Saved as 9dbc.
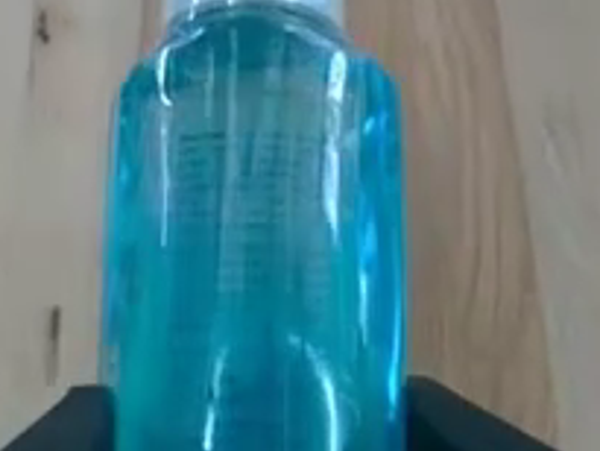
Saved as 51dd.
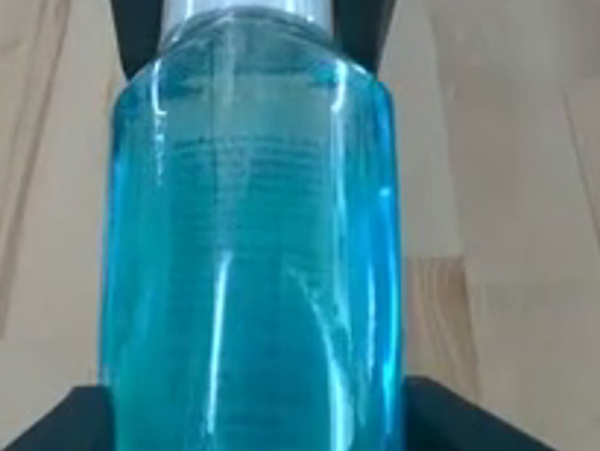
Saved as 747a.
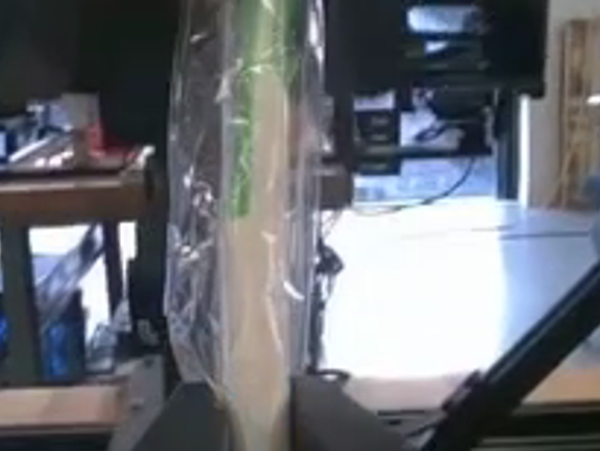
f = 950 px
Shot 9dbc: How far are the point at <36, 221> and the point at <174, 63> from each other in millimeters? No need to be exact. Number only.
98

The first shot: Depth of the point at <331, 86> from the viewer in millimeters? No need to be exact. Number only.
109

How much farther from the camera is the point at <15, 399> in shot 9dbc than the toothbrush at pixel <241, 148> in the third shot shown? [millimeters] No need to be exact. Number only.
66

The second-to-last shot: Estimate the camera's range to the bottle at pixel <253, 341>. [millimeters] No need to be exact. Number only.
98

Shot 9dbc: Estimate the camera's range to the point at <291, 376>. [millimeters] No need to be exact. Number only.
97

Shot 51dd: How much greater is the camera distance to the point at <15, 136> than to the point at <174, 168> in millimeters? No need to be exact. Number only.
269

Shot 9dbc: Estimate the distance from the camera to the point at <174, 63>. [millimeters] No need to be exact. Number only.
110

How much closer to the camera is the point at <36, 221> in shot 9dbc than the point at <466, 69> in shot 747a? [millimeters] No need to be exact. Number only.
35

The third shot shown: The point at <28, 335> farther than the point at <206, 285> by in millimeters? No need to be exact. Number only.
1768

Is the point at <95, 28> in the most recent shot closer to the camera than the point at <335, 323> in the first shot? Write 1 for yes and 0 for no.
0

